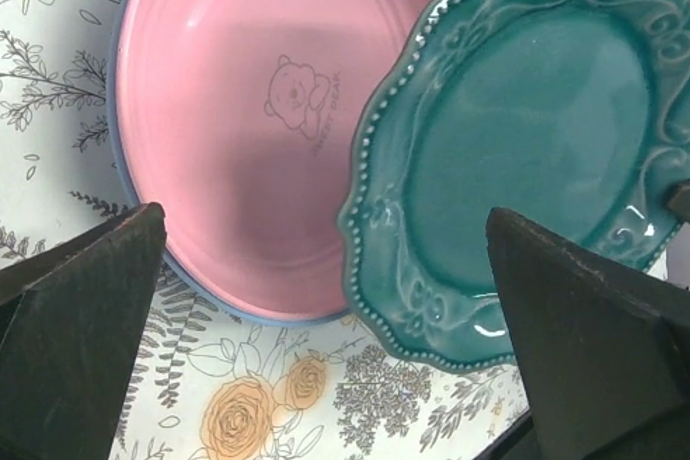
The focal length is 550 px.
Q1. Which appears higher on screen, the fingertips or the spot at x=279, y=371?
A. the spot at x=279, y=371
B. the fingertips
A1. B

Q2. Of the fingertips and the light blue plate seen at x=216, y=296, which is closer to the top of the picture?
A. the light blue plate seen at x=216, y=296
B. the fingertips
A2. B

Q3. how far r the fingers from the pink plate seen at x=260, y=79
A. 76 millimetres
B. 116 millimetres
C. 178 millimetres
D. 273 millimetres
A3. B

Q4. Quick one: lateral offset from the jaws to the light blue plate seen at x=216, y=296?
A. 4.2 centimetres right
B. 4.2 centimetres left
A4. B

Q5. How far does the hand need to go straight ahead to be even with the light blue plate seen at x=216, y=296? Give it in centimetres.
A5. 1.0 centimetres

